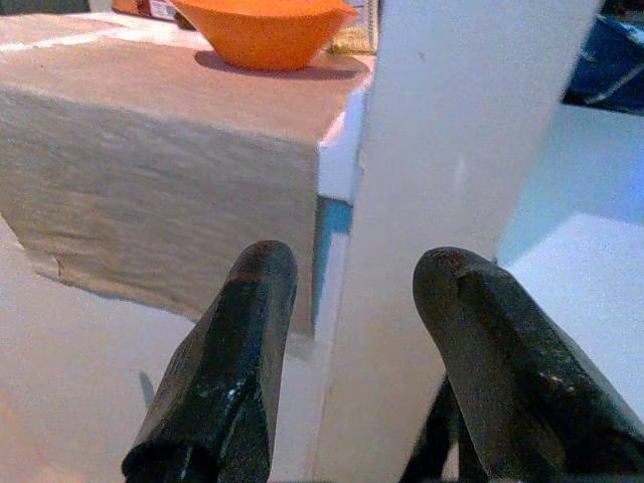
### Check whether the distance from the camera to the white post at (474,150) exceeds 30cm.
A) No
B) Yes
A

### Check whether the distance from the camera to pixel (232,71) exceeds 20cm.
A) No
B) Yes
B

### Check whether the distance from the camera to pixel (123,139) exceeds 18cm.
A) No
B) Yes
B

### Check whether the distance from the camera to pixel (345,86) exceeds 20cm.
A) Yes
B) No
A

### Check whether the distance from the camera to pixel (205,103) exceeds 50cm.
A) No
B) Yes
A

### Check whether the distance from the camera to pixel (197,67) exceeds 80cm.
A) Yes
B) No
B

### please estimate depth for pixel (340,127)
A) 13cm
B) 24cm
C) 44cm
B

